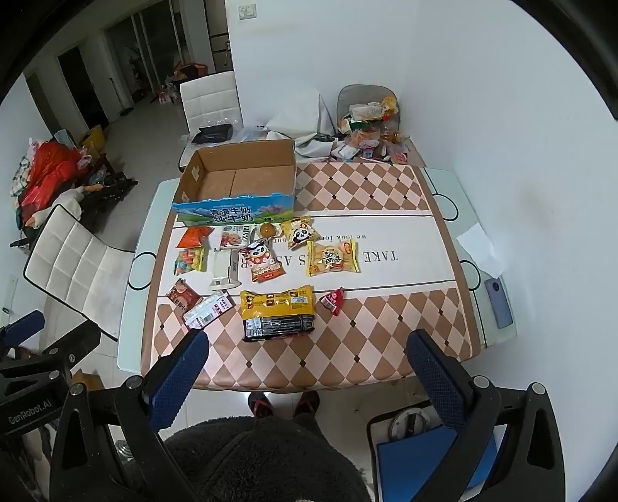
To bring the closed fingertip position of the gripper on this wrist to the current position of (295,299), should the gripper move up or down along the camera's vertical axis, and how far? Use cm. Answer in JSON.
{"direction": "down", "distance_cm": 6.0}

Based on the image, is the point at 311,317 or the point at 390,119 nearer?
the point at 311,317

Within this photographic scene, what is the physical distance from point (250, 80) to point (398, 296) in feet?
4.37

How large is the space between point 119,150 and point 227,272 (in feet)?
9.62

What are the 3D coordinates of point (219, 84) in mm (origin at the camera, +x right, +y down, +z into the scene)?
(-568, -1146, 1150)

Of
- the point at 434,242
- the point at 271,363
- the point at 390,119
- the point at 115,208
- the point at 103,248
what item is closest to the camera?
the point at 271,363

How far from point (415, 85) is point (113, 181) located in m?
2.41

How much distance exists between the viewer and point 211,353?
0.56m

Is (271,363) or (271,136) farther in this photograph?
(271,136)

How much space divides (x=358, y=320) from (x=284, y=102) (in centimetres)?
128.2

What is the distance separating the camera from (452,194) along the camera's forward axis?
0.81 m

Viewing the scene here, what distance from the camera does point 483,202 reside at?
2.301 ft

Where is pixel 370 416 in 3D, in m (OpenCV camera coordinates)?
(0.337, 0.830, 1.056)

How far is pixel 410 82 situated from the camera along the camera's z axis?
0.94 m

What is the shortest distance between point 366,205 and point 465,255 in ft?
1.28

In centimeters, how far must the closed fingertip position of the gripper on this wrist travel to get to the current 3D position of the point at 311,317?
47.5

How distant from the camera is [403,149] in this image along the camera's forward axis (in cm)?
114.1

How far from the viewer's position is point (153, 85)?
2642 millimetres

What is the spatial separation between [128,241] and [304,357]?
1.74 metres

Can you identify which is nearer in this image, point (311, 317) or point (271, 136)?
point (311, 317)

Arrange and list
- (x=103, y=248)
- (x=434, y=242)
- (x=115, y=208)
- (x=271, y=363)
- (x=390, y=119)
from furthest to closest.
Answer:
(x=115, y=208)
(x=390, y=119)
(x=103, y=248)
(x=434, y=242)
(x=271, y=363)

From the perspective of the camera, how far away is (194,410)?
1.05m

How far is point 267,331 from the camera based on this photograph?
0.57m

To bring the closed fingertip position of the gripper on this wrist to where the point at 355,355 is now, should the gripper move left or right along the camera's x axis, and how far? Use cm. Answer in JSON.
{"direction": "right", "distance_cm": 12.1}

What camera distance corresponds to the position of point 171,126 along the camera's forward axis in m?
2.17

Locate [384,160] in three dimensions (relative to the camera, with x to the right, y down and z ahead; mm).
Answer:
(436, -575, 1221)

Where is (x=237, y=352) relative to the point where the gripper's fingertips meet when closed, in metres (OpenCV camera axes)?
(-0.180, 0.197, 0.433)
